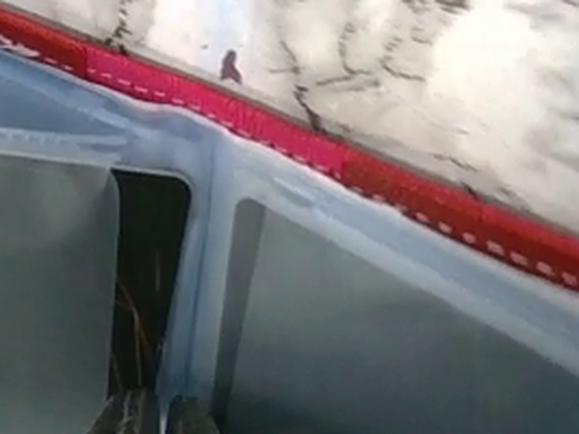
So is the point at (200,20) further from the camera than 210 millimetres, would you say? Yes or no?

no

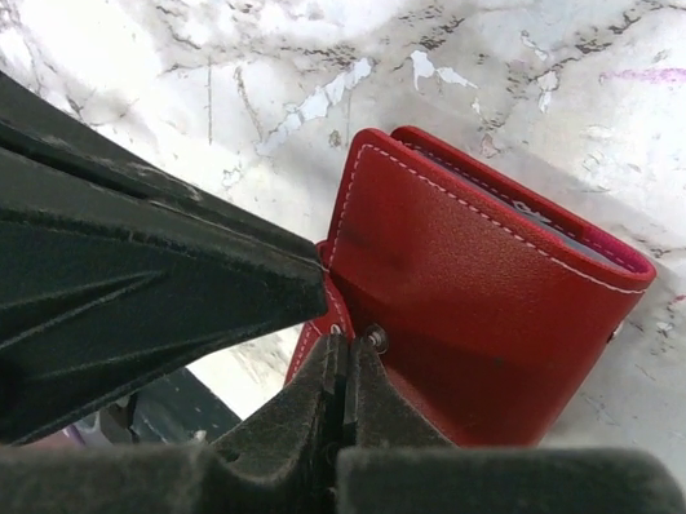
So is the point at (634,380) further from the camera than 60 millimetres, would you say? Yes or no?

yes

